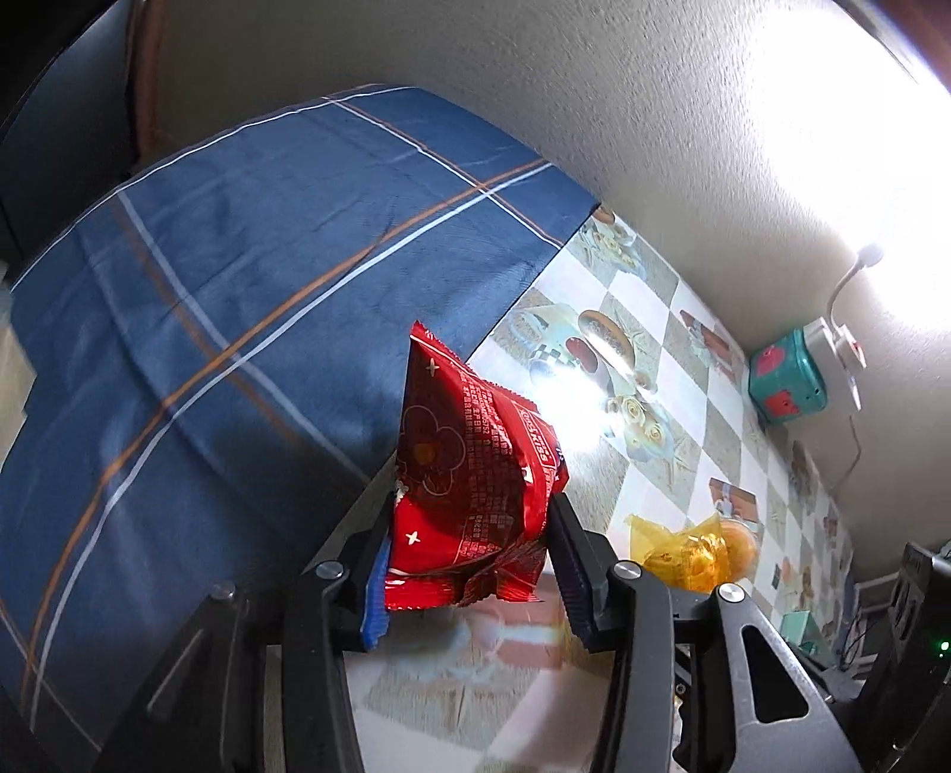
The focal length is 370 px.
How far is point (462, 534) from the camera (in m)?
0.10
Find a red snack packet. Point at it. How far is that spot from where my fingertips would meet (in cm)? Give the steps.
Where the fingertips would meet: pixel (473, 503), depth ≈ 13.1 cm
Red snack packet: pixel (476, 476), depth ≈ 10.3 cm
Ahead = object depth - fingertip depth = 10.3 - 13.1 = -2.8 cm
Right of the fingertips ≈ 0.1 cm
Down from the fingertips ≈ -1.6 cm
Distance = √(ahead² + right² + down²) = √((-2.8)² + 0.1² + (-1.6)²) = 3.2 cm
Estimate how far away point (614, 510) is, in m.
0.19
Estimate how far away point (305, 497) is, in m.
0.13
